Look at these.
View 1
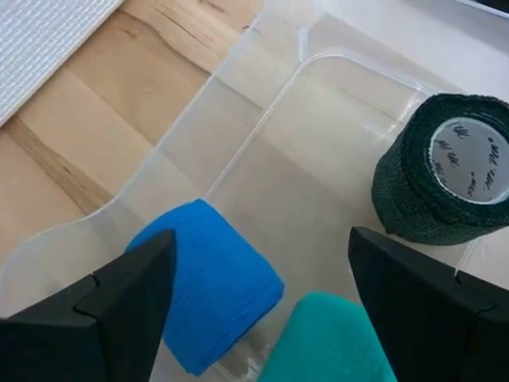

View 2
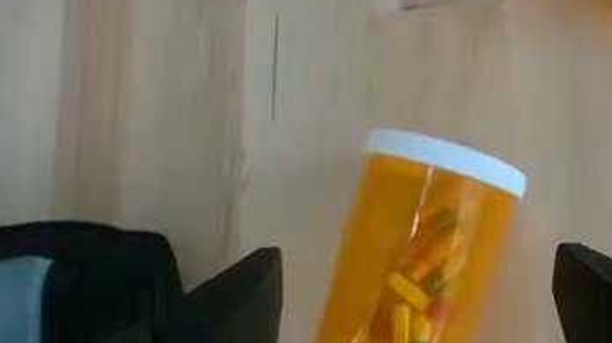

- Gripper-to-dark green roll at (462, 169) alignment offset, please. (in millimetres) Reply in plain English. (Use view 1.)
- For the TCP to aim directly at the dark green roll at (462, 169), the required in-plane correction is 72 millimeters to the right and 18 millimeters up.
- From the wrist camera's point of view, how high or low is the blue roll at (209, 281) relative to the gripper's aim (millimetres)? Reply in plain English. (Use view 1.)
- In the gripper frame, the vertical correction needed to align with the blue roll at (209, 281) is 29 millimeters down.
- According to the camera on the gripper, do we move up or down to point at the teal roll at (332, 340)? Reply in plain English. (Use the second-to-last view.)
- Going by the hand-eye camera, the hand must shift toward the teal roll at (332, 340) down.
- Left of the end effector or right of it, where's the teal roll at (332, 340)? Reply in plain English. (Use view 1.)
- Horizontally, the teal roll at (332, 340) is offset from the gripper to the right.
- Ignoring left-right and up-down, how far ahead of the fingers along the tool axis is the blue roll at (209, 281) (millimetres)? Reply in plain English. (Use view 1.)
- The remaining forward travel before the fingers are even with the blue roll at (209, 281) is 22 millimeters.
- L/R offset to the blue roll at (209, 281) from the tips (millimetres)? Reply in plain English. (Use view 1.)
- For the fingers to line up with the blue roll at (209, 281), the hand should shift 23 millimeters to the left.
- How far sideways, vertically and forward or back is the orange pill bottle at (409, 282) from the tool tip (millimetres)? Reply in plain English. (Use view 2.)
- The displacement from the fingertips to the orange pill bottle at (409, 282) in the end-effector frame is 2 millimeters to the left, 22 millimeters down and 37 millimeters forward.
